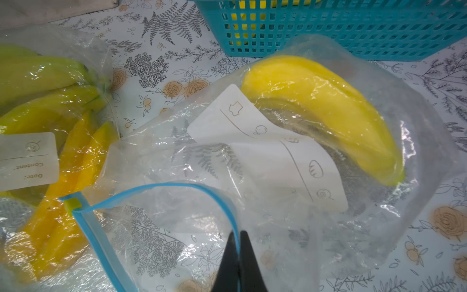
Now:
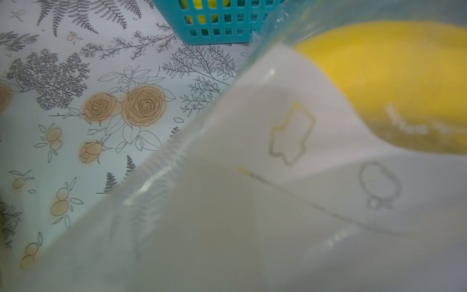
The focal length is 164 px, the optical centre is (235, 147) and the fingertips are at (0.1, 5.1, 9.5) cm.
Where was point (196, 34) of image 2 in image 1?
[234, 50]
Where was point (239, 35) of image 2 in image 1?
[260, 53]
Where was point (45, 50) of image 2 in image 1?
[145, 53]
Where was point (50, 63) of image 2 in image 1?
[147, 61]
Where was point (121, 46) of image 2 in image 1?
[187, 54]
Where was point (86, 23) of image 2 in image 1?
[169, 38]
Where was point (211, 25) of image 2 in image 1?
[243, 46]
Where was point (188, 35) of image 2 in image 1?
[229, 50]
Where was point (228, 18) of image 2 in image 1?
[254, 43]
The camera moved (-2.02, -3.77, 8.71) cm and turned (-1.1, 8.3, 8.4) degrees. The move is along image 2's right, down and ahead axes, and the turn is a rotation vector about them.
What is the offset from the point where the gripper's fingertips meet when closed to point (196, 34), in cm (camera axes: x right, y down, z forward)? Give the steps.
In image 1: (234, 50)
Lens distortion: small, but non-square pixels can throw off triangulation
Depth ≈ 15.7 cm
Right of the camera ≈ -3.7 cm
Down from the camera ≈ -10.1 cm
From the fingertips = (right, down, depth) − fingertips = (-3.7, -10.1, 15.7) − (0.1, 5.1, 9.5) = (-3.8, -15.2, 6.2) cm
Between the fingers? no
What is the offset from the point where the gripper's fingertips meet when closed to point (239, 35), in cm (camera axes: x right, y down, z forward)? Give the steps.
In image 1: (260, 53)
Lens distortion: small, but non-square pixels can throw off triangulation
Depth ≈ 16.2 cm
Right of the camera ≈ 0.4 cm
Down from the camera ≈ -10.3 cm
From the fingertips = (right, down, depth) − fingertips = (0.4, -10.3, 16.2) − (0.1, 5.1, 9.5) = (0.3, -15.4, 6.7) cm
Between the fingers? no
